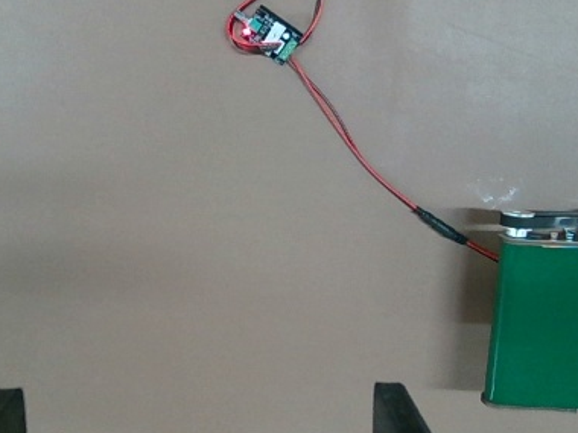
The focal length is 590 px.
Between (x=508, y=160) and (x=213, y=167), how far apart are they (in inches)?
11.25

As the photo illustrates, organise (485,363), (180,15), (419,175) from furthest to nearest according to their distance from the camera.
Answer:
(485,363) > (419,175) > (180,15)

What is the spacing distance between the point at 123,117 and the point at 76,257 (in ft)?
0.485

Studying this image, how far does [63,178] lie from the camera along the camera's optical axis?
55.9cm

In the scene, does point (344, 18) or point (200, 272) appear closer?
point (344, 18)

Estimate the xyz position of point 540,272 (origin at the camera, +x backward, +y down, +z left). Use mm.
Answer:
(-541, 48, -220)

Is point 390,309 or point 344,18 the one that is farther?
point 390,309

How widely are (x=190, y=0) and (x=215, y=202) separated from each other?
0.194m

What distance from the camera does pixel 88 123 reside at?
551 mm

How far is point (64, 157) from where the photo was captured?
1.822ft

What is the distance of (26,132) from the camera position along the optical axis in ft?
1.798

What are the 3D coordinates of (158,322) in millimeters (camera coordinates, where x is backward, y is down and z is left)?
(-595, 107, 132)

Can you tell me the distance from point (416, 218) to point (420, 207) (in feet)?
0.038

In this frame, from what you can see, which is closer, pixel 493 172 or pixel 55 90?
pixel 55 90

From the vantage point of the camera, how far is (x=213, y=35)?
54.2 cm

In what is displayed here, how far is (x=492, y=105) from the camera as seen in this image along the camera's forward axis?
22.59 inches

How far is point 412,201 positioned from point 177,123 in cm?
24.1

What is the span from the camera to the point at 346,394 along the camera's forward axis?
0.623 m

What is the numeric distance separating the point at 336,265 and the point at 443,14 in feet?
0.854

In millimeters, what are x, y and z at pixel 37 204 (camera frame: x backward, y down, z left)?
(-563, -12, 248)

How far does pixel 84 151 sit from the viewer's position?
55.6 centimetres

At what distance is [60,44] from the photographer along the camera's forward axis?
534 mm

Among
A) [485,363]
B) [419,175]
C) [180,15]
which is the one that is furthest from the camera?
[485,363]
